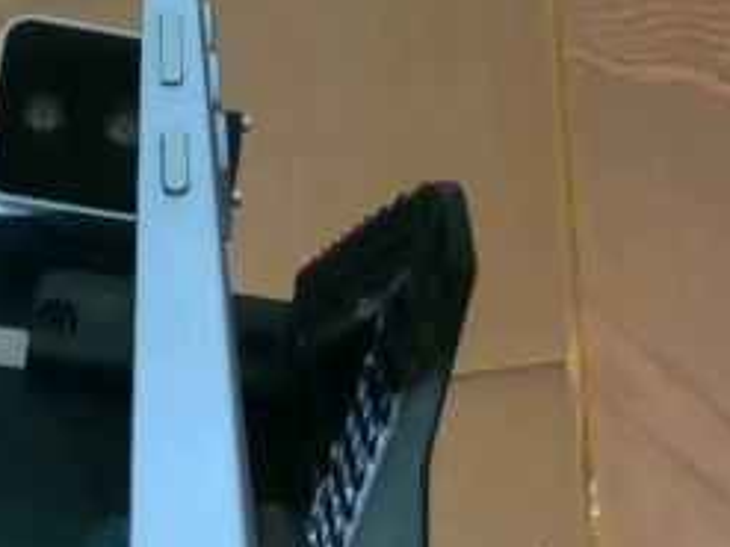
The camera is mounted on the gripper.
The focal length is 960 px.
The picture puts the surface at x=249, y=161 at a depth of 782 mm.
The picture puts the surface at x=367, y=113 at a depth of 784 mm.
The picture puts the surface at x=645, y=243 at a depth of 683 mm.
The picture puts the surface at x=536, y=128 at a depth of 805 mm.
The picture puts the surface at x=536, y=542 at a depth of 912 mm.
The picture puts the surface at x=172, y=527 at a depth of 71 mm.
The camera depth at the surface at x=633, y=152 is 673 mm.
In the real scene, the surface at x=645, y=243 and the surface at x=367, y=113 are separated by 233 mm, point to point.
